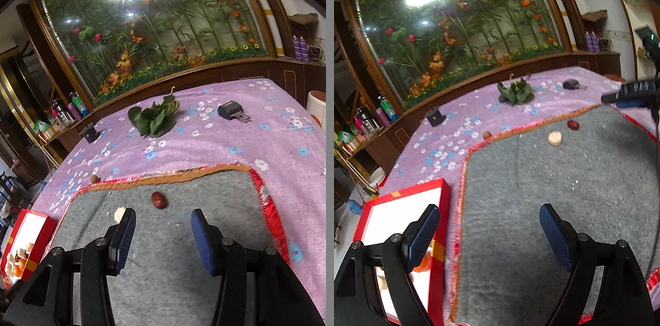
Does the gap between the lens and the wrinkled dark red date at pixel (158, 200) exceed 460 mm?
No
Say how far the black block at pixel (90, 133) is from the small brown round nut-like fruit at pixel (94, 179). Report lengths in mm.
Around 319 mm
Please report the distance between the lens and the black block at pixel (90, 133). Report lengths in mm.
Around 574 mm
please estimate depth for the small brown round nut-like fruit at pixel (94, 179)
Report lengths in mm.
Around 334 mm
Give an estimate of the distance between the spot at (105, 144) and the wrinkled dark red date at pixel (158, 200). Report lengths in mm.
Around 367 mm
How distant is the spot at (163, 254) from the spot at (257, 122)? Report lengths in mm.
Around 298 mm
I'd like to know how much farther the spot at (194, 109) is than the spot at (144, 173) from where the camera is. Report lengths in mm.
Around 141 mm
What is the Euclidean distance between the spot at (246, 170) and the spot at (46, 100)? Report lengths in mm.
Around 2626 mm
